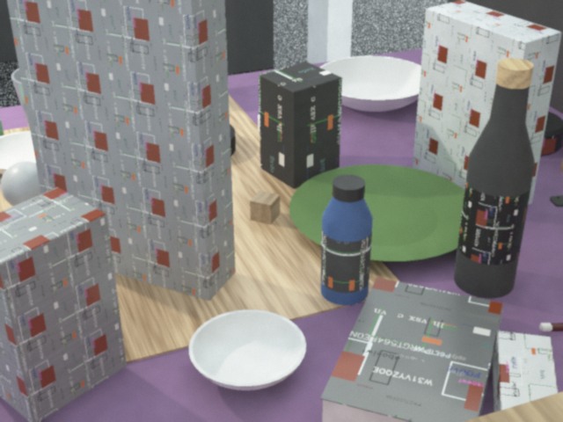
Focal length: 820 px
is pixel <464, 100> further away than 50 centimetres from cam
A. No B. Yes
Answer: B
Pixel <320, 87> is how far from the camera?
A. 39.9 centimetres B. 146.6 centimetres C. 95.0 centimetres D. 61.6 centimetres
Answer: C
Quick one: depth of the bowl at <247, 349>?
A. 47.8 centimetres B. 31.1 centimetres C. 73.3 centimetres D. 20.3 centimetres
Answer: C
